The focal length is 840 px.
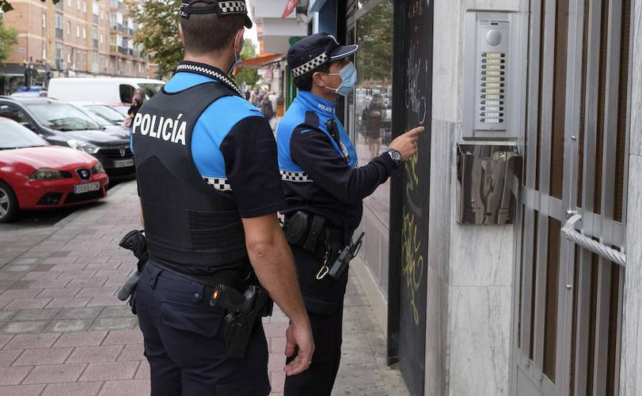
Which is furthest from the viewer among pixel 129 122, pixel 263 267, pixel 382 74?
pixel 129 122

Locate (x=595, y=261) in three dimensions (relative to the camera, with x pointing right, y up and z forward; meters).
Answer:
(0.97, -0.22, 2.97)

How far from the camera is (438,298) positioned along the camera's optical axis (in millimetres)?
3964

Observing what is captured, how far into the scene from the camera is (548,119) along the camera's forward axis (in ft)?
11.2

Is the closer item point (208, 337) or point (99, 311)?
point (208, 337)

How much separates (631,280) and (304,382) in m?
1.71

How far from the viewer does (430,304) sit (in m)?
4.13

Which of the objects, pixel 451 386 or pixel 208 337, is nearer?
pixel 208 337

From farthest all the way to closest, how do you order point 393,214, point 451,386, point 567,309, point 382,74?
point 382,74
point 393,214
point 451,386
point 567,309

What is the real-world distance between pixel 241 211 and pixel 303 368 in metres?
0.61

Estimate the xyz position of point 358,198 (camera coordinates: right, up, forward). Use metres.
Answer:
(0.16, 0.00, 3.55)

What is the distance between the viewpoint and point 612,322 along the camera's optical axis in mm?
2860

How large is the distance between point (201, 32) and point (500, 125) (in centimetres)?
149

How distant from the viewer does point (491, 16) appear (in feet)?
12.0

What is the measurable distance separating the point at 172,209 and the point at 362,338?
355 cm

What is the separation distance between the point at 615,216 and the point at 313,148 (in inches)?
49.2

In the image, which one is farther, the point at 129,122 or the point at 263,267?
the point at 129,122

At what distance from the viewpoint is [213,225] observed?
8.92 ft

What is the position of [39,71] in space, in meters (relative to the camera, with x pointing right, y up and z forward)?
(-23.74, 10.70, 70.84)

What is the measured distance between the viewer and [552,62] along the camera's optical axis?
3.38 metres

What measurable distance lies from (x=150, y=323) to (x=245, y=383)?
1.29ft

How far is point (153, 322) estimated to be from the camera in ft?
9.31

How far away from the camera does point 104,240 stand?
33.6 ft
